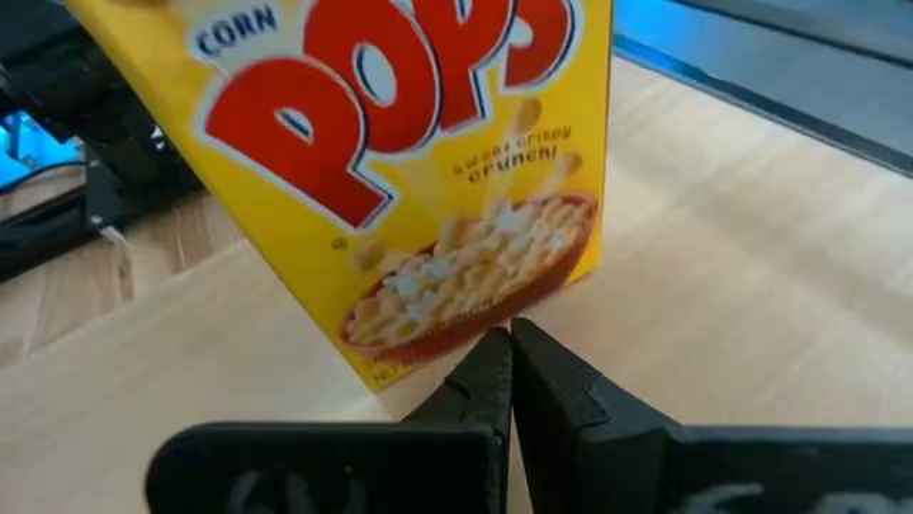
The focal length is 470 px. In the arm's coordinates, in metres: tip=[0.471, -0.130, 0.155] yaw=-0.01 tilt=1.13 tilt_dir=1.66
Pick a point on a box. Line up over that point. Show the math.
Box: at (385, 123)
Going straight down, the gripper lands at: (525, 412)
Gap right in the image: about -0.016 m
Gap up in the image: about 0.017 m
Image right, in the arm's axes = (cos(yaw), sin(yaw)) = (cos(-0.01), sin(-0.01)) = (1.000, -0.010)
Image up, in the arm's axes = (-sin(yaw), cos(yaw)) = (0.010, 1.000)
Move = gap right * image right + gap up * image up = -0.016 * (1.000, -0.010) + 0.017 * (0.010, 1.000) = (-0.016, 0.017) m
New position = tip + move = (0.471, -0.130) + (-0.016, 0.017) = (0.455, -0.113) m
Distance to move = sqrt((-0.016)^2 + 0.017^2) = 0.023 m
Already lined up (within 0.02 m)? 0.023 >= 0.02, so no
